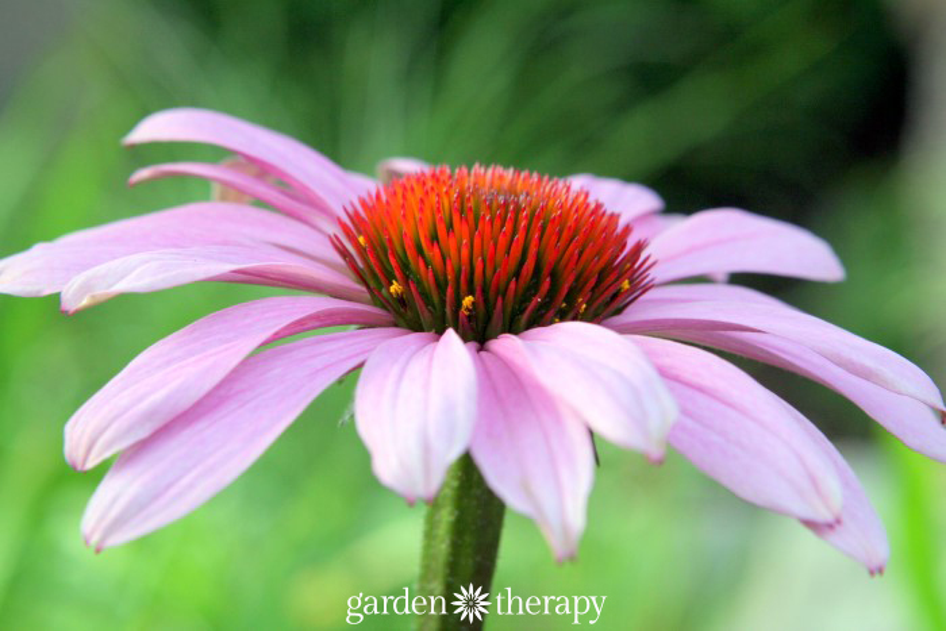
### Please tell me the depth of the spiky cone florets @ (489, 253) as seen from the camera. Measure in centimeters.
Depth: 18 centimeters.

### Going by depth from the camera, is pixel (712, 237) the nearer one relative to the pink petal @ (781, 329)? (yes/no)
No.

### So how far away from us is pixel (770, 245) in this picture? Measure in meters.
It's about 0.21 meters away.

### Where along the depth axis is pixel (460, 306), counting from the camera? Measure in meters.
The camera is 0.17 meters from pixel (460, 306).

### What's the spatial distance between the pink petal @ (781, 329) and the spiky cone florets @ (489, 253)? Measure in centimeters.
~3 centimeters

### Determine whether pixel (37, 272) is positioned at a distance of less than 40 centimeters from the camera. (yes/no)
Yes.

